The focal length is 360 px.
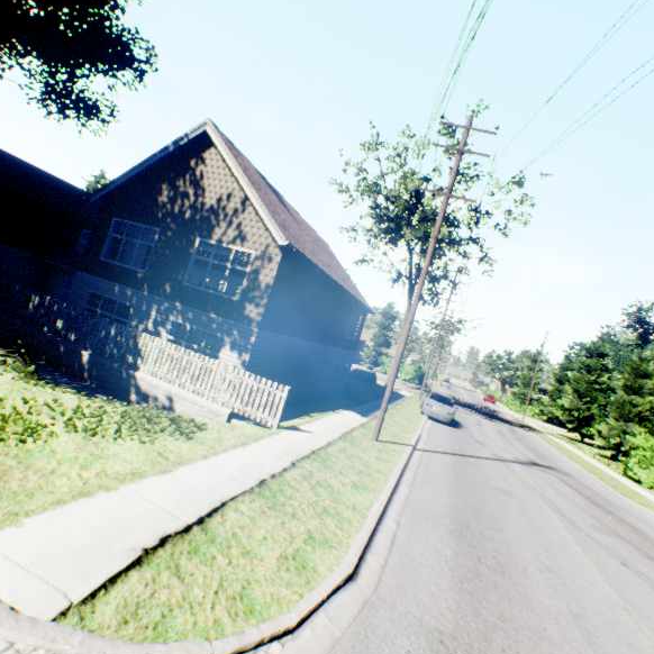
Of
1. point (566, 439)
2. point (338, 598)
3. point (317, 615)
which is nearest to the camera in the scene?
point (317, 615)

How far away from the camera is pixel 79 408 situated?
7742mm

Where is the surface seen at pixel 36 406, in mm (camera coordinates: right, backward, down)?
(-5753, -7255, 1562)

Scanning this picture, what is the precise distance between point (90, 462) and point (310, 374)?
14.7 meters

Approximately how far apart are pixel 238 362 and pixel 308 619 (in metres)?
10.5

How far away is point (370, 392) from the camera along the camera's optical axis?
26.7 m

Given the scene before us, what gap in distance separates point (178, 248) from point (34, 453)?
37.1ft

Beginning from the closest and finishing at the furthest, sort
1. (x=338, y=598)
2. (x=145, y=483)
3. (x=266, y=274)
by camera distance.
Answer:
(x=338, y=598)
(x=145, y=483)
(x=266, y=274)

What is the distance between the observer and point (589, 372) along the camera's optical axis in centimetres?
4029

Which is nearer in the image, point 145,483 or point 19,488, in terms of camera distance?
point 19,488

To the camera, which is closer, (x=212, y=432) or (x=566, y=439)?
(x=212, y=432)

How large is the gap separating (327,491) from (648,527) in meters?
12.7

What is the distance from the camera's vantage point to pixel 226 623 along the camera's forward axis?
3537 mm

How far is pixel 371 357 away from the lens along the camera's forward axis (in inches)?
2103

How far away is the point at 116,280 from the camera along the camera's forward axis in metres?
16.3

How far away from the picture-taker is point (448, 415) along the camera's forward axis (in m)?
21.5

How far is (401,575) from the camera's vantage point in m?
5.35

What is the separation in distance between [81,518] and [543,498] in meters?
13.1

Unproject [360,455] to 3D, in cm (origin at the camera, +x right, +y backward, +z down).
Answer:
(93, -1013, 359)

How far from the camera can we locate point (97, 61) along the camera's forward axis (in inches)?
990

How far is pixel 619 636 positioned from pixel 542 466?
13891 millimetres

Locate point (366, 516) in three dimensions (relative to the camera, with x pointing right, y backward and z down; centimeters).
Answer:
(73, -662, 344)

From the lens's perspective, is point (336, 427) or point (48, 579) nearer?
point (48, 579)
